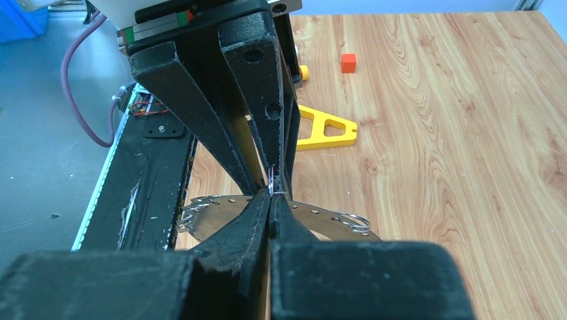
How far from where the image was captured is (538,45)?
1.991 ft

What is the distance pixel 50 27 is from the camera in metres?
0.69

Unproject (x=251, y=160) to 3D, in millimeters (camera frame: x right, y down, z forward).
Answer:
(-18, 0, 171)

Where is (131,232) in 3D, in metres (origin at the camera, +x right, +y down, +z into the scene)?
(-0.209, 0.100, 0.412)

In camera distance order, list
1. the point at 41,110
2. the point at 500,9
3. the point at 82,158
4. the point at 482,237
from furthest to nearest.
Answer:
the point at 500,9 > the point at 41,110 > the point at 82,158 > the point at 482,237

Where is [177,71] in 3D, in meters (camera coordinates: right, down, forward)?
(-0.043, -0.036, 0.121)

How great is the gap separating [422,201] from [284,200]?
0.36 metres

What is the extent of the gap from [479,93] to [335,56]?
271mm

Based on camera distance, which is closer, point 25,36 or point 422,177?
point 422,177

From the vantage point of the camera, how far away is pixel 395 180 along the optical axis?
1.464 feet

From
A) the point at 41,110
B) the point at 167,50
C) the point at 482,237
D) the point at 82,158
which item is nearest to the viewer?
the point at 167,50

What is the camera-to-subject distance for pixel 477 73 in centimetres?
56.6

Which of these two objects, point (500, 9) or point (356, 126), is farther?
point (500, 9)

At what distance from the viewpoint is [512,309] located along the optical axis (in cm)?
34.8

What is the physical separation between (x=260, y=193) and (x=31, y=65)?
72.4 centimetres

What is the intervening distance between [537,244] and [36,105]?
828mm

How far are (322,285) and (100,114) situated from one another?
608 mm

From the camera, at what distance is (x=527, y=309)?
0.35 metres

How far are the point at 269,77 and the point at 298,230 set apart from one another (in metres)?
0.07

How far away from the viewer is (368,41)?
0.63 m

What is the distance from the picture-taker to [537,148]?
47.0 cm

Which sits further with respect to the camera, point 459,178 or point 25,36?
point 25,36

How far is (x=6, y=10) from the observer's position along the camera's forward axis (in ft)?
2.02
